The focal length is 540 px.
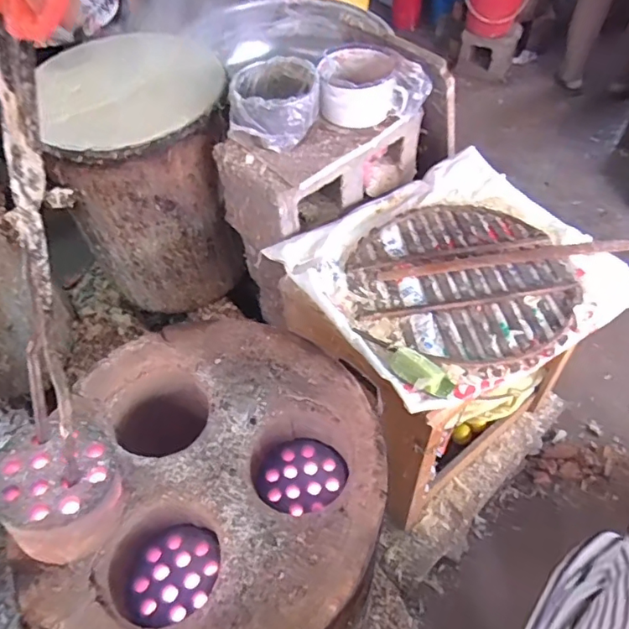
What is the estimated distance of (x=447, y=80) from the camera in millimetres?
942

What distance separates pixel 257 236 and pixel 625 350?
1149 mm

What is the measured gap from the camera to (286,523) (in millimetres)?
519

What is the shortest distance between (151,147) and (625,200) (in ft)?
5.585

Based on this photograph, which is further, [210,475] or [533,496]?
[533,496]

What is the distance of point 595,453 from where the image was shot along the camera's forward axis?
1.364m

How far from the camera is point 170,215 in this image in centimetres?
105.1

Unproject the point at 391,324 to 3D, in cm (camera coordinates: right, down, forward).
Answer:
(12.1, 1.7, 84.2)

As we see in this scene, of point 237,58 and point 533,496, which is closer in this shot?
point 533,496

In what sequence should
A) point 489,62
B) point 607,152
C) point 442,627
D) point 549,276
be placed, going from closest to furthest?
point 549,276, point 442,627, point 607,152, point 489,62

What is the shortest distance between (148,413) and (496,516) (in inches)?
37.52

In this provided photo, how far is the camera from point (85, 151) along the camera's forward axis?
901 millimetres

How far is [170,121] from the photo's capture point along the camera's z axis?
956 mm

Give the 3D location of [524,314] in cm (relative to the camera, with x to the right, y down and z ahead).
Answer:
(33.3, 0.1, 84.9)

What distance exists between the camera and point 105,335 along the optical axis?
1.236 meters

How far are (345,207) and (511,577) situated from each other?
3.006ft

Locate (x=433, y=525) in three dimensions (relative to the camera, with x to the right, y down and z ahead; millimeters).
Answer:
(248, 442, 1121)

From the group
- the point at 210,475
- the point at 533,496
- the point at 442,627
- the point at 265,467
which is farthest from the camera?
the point at 533,496

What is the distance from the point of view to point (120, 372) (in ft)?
2.042

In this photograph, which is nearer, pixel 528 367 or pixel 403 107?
pixel 528 367

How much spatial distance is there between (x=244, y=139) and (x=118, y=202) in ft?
0.907

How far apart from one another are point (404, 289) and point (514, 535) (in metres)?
0.750

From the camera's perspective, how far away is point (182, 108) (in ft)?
3.157
